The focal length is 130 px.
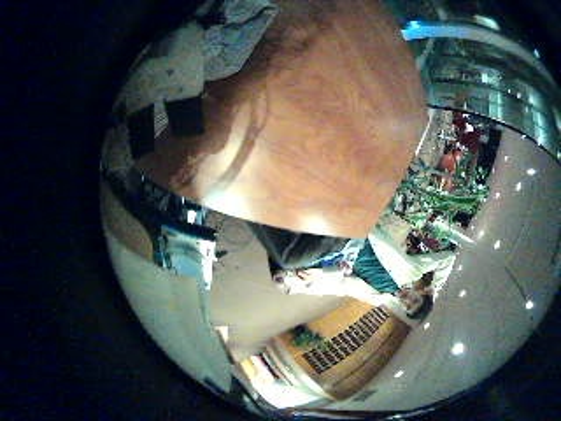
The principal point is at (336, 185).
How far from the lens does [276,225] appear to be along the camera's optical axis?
0.23 m

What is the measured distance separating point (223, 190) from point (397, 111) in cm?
43.2

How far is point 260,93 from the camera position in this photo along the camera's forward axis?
0.445 ft

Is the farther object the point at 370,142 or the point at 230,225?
the point at 230,225

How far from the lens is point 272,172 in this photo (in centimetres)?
19.1

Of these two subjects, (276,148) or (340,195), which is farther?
(340,195)

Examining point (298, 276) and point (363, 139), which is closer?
point (363, 139)

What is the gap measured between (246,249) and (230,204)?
116.7 cm

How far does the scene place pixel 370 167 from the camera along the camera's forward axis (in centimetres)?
33.9

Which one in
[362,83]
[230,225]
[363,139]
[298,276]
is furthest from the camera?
[230,225]

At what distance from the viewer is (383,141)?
32.9 cm

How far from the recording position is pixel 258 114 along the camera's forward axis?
0.481ft

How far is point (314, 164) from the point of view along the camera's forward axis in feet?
0.76

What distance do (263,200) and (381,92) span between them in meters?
0.34

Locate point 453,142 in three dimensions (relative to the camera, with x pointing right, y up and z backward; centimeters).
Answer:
(371.9, 134.8, -318.1)

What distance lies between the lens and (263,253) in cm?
109.0

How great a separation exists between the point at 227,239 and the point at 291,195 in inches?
42.81

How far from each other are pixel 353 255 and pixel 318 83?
83.0 cm

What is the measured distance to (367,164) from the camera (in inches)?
12.75

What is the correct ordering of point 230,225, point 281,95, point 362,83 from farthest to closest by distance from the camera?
point 230,225
point 362,83
point 281,95

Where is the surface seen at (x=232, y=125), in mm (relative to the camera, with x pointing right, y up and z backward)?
(-133, 77, -131)

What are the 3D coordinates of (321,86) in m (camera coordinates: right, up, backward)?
(-0.024, 0.159, -0.181)

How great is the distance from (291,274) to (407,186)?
84.7 cm
